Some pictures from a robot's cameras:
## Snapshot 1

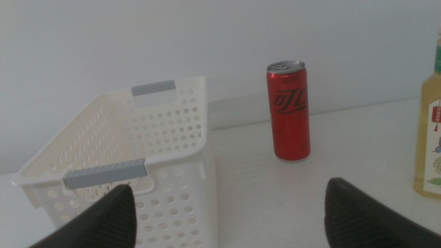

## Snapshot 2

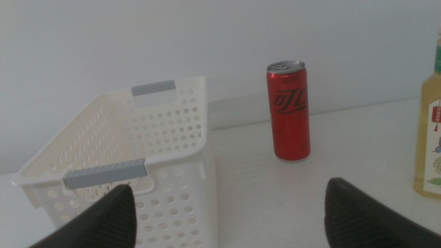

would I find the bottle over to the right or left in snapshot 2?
Right.
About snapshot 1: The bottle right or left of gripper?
Right.
